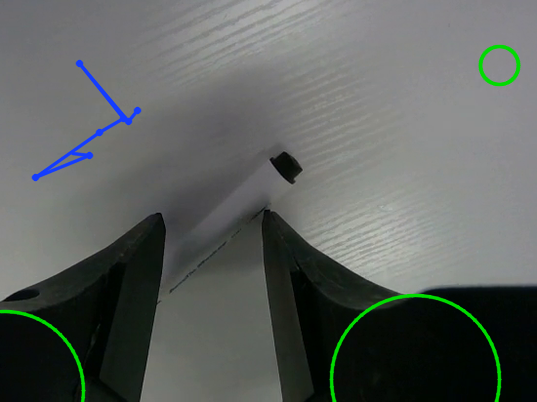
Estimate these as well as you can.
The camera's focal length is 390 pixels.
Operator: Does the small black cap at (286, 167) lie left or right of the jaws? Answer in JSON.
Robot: {"result": "right"}
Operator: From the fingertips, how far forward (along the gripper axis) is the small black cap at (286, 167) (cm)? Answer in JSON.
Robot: {"result_cm": 1.6}
